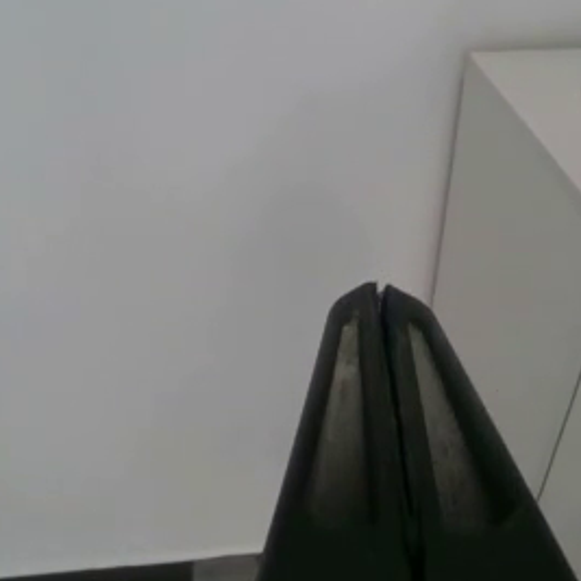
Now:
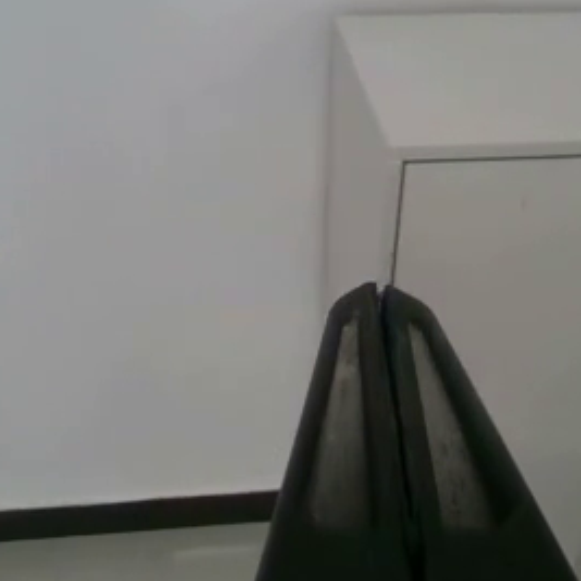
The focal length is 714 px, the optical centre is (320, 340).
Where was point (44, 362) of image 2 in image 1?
[114, 422]
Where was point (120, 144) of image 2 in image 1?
[213, 192]
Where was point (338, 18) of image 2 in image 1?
[474, 54]
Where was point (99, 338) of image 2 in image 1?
[175, 396]
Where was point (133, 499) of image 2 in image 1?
[200, 558]
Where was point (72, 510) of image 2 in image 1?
[135, 571]
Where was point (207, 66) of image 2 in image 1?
[316, 106]
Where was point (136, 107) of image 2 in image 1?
[233, 152]
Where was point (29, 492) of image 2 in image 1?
[90, 554]
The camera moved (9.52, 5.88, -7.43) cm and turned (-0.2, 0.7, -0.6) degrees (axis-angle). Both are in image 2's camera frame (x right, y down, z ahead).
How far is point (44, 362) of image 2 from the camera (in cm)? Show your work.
Match in image 1: (114, 422)
Lens distortion: small
Without the rotation = (114, 422) rotated by (0.2, -0.7, 0.6) degrees = (104, 418)
Shift in x = 104 - 44 = 60 px
Pixels from centre = 104 - 320 = -216 px
Depth = (focal length * move right - pixels from centre * move ahead) / shift = (714 * 9.52 - (-216) * (-7.43)) / 60 = (6797.28 - 1604.88) / 60 = 5192.4 / 60 = 86.5 cm
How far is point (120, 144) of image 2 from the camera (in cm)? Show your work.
Match in image 1: (213, 192)
Lens distortion: small
Without the rotation = (213, 192) rotated by (0.2, -0.7, 0.6) degrees = (206, 188)
Shift in x = 206 - 120 = 86 px
Pixels from centre = 206 - 320 = -114 px
Depth = (focal length * move right - pixels from centre * move ahead) / shift = (714 * 9.52 - (-114) * (-7.43)) / 86 = (6797.28 - 847.02) / 86 = 5950.26 / 86 = 69.2 cm
